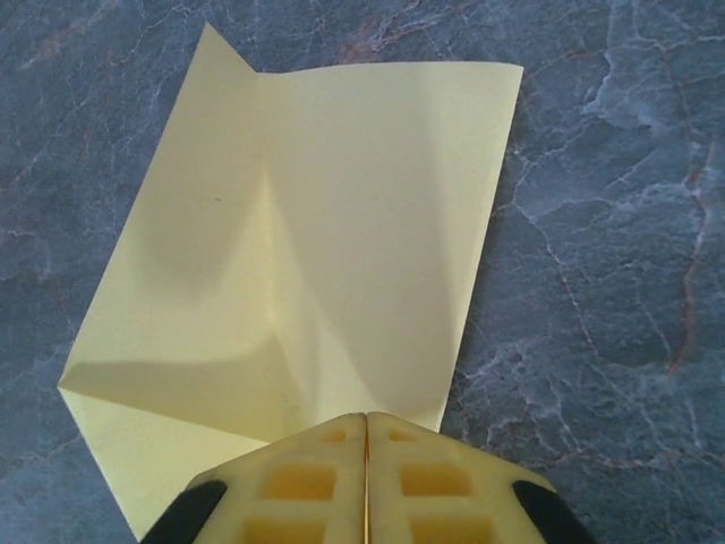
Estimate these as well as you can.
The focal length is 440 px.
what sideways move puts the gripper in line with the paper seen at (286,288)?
22 millimeters left.
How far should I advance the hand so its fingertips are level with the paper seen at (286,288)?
36 millimeters.
